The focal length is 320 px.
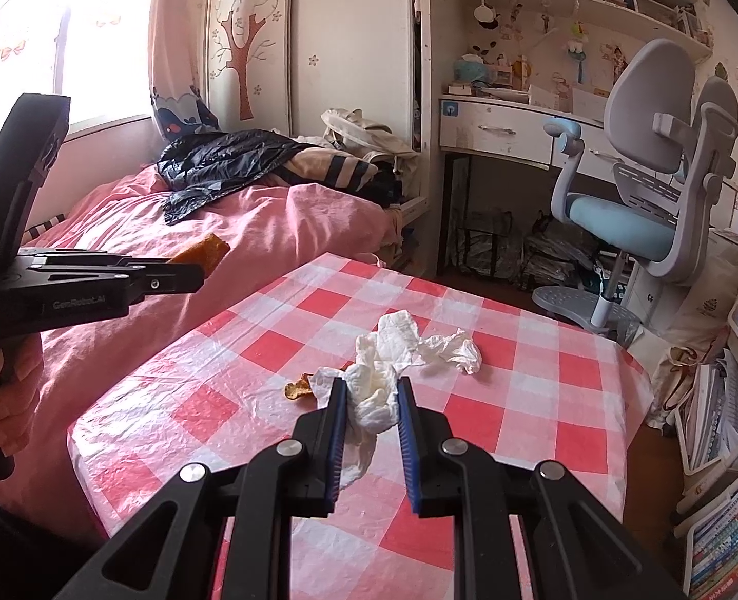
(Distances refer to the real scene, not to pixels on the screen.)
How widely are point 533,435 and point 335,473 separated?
0.239 m

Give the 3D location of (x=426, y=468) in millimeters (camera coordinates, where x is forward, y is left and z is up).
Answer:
(69, -14, -41)

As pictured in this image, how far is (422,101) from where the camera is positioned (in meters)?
0.906

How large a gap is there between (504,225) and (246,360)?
135.0 cm

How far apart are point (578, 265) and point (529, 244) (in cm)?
25.0

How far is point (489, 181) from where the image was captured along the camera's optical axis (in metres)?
1.453

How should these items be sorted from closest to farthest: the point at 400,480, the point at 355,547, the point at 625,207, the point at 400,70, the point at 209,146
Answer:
the point at 355,547 → the point at 400,480 → the point at 625,207 → the point at 400,70 → the point at 209,146

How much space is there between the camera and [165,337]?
0.340 meters

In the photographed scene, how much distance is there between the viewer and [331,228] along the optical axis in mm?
599

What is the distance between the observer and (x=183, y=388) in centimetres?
27.9

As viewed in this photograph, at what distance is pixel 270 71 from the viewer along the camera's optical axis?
43.33 inches

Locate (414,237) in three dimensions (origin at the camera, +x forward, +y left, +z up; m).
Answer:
(1.162, -0.171, 0.234)

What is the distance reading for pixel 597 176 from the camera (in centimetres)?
79.1

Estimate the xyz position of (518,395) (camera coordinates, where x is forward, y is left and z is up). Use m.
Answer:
(0.276, -0.147, -0.093)

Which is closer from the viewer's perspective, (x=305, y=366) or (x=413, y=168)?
(x=305, y=366)

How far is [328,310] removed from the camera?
1.338ft

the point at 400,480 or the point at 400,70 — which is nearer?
the point at 400,480

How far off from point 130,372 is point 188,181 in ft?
2.639

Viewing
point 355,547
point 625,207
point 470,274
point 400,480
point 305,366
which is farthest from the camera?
point 470,274

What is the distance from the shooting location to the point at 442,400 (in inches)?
10.95

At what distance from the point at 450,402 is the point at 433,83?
1028 millimetres

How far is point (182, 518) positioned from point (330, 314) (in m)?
0.358

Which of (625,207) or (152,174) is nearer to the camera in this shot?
(625,207)
